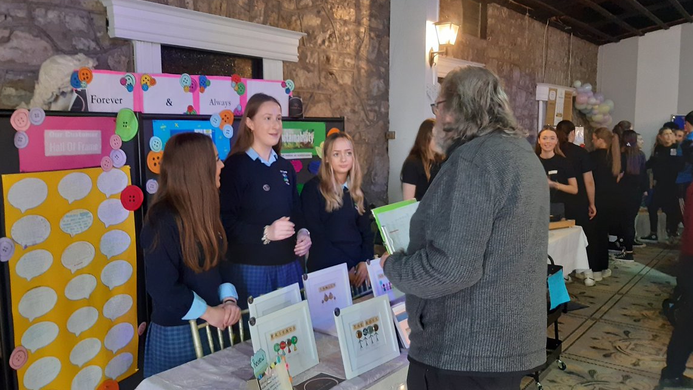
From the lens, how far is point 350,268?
9.07ft

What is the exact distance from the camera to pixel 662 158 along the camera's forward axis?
260 inches

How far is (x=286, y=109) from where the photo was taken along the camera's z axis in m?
3.75

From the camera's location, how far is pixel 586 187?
5.03m

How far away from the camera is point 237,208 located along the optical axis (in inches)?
96.0

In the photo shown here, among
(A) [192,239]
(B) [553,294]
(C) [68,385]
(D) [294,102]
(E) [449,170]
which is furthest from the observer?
(D) [294,102]

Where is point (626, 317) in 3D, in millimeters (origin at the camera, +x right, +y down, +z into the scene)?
(2287, 999, 4329)

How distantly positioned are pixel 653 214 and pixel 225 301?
734 cm

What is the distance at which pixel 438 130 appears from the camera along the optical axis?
140 cm

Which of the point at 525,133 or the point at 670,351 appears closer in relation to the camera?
the point at 525,133

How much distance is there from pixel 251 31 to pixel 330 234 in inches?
69.0

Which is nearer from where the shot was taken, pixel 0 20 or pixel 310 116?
pixel 0 20

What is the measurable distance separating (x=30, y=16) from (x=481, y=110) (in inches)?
91.5

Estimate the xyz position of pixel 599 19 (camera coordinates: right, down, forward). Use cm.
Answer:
(417, -289, 876)

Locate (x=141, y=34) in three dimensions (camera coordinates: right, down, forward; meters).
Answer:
(-1.15, -0.90, 3.00)

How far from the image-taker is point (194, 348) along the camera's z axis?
195cm

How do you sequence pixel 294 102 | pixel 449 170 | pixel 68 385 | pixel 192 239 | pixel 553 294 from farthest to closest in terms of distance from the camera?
pixel 294 102, pixel 553 294, pixel 68 385, pixel 192 239, pixel 449 170

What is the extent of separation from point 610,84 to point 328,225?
9717mm

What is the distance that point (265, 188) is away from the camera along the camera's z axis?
8.07 feet

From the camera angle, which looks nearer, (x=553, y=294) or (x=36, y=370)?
(x=36, y=370)

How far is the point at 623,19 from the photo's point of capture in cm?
884

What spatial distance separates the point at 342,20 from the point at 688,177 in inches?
173

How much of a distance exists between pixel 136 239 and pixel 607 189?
4859 mm
